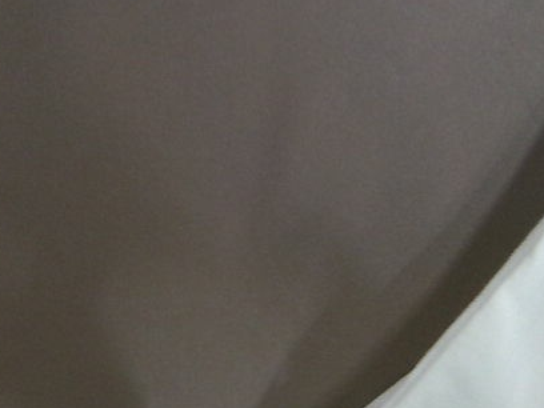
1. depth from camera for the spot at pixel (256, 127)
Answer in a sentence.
Its depth is about 0.164 m.
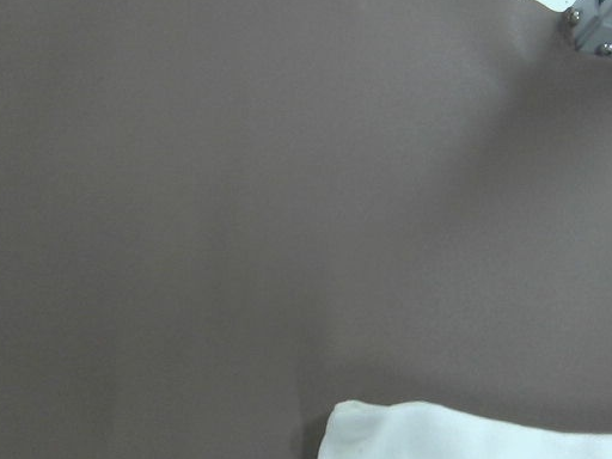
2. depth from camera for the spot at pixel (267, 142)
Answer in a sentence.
Its depth is about 0.267 m.
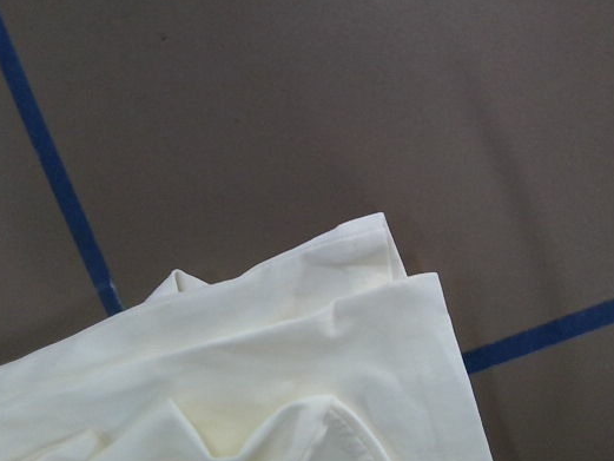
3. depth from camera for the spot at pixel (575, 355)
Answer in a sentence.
Its depth is about 0.227 m.
